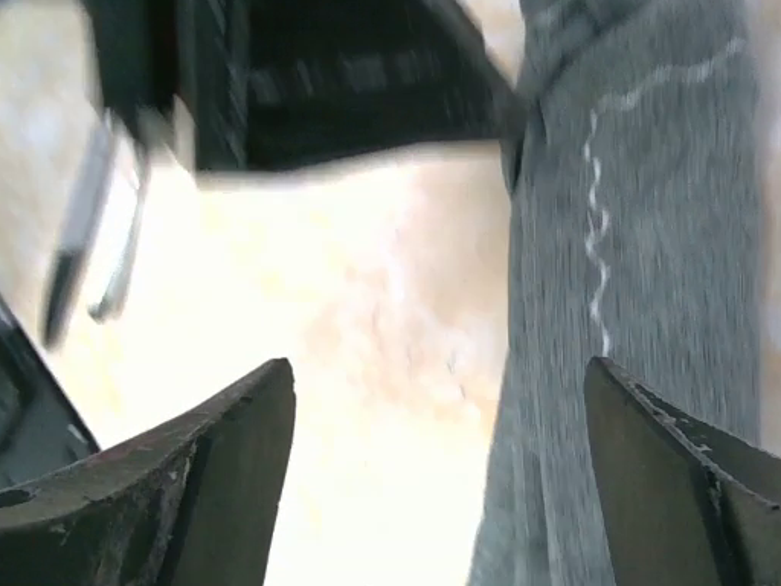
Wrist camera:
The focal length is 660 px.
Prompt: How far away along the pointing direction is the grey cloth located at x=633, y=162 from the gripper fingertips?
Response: 79 mm

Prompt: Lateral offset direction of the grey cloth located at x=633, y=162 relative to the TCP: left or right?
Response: right

